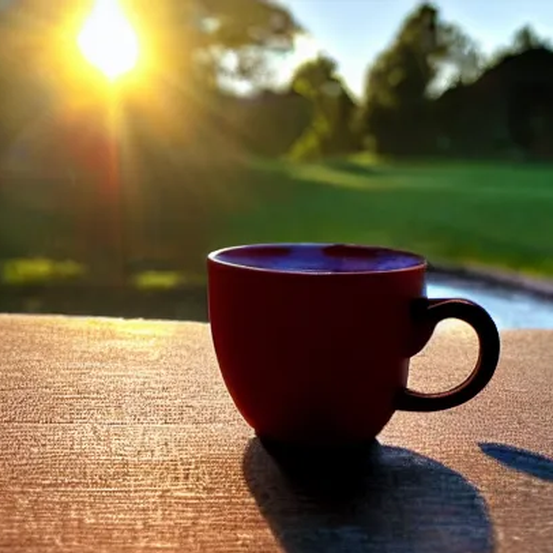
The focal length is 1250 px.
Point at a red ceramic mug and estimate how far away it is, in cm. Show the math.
Pixel: (330, 339)
Endpoints: (210, 323), (496, 361)
Span in pixels = √((496 - 210)² + (361 - 323)²) = 289 px
Real span ≈ 11.5 cm
Distance from the camera = focal length · real span / span in pixels = 1250 · 11.5 / 289 = 49.7 cm
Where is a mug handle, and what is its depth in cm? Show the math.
Pixel: (484, 356)
Endpoints: (437, 410), (473, 303)
Span in pixels = √((473 - 437)² + (410 - 303)²) = 113 px
Real span ≈ 4.6 cm
Distance from the camera = focal length · real span / span in pixels = 1250 · 4.6 / 113 = 50.9 cm
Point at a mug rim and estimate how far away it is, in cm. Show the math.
Pixel: (297, 273)
Endpoints: (207, 256), (425, 262)
Span in pixels = √((425 - 207)² + (262 - 256)²) = 218 px
Real span ≈ 9.1 cm
Distance from the camera = focal length · real span / span in pixels = 1250 · 9.1 / 218 = 52.2 cm
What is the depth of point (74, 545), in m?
0.444
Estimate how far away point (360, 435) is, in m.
0.514
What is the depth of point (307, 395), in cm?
49.5
